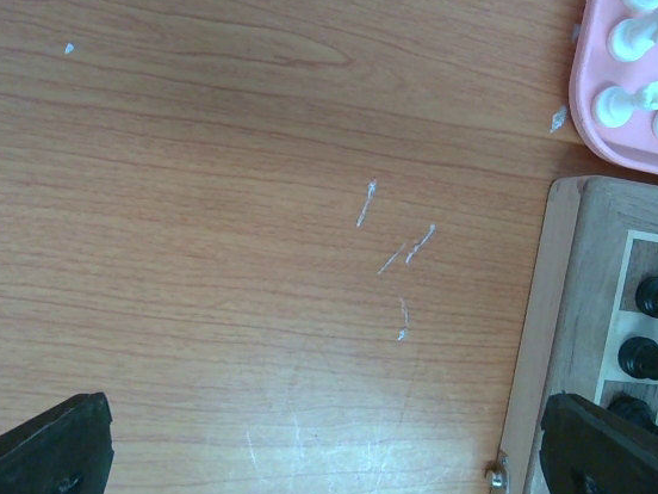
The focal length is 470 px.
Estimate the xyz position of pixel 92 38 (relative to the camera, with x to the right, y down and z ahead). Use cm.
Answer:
(-9.0, -7.9, 17.5)

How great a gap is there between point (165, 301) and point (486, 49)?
0.173m

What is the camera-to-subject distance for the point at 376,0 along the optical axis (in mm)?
193

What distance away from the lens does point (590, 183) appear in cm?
19.2

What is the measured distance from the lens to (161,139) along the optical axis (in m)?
0.183

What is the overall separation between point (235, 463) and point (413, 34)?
198 millimetres

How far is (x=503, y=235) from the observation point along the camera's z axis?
21.1cm

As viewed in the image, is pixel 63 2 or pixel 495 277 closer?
pixel 63 2

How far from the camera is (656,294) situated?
0.192m

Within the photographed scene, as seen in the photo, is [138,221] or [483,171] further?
[483,171]

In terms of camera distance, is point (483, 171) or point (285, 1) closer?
point (285, 1)

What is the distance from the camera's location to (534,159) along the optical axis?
0.211 metres

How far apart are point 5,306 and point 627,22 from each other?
282mm

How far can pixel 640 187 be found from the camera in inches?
7.60

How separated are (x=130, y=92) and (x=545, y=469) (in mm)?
182

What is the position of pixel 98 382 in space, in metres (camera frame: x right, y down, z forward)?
(-0.094, 0.055, 0.185)

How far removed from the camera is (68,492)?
8.0 cm

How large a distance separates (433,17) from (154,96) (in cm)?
11.9

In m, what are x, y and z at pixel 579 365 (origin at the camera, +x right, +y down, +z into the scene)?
(0.106, 0.050, 0.196)

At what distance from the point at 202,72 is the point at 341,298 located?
10.8 cm

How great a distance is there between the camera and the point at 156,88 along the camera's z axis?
0.593 feet
